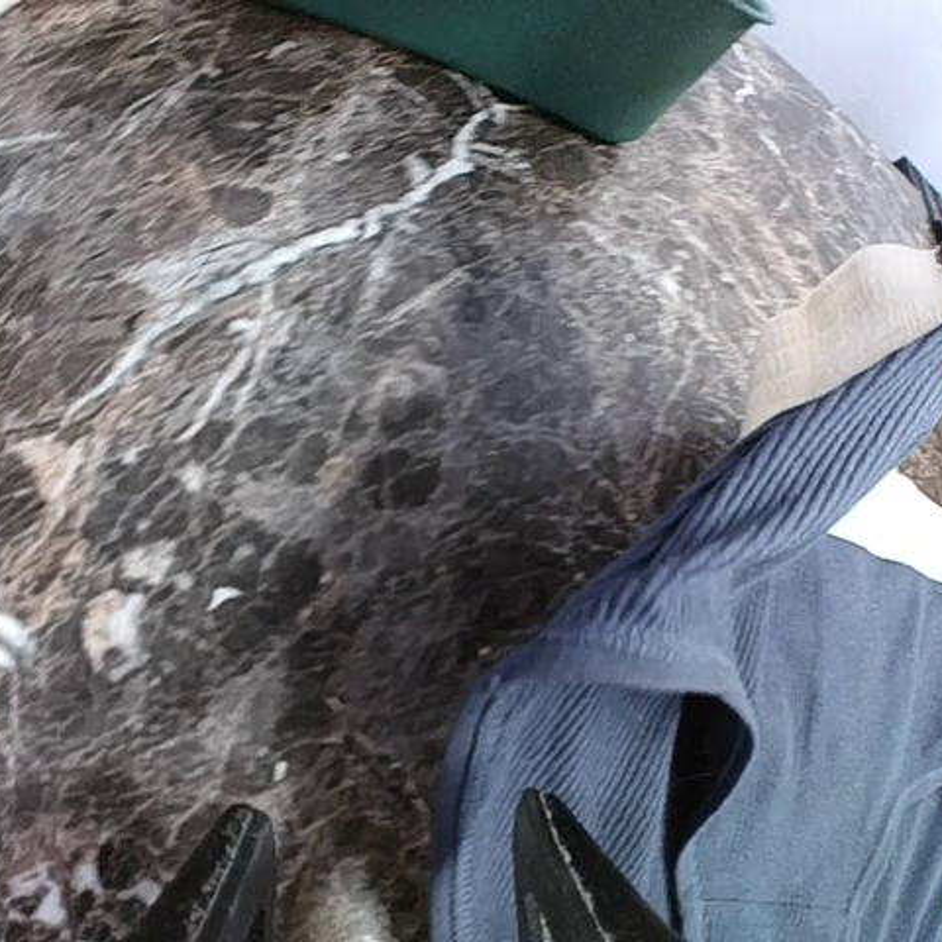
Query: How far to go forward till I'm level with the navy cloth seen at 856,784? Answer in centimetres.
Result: 4.3
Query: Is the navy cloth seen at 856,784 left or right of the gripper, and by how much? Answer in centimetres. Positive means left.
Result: -14.6
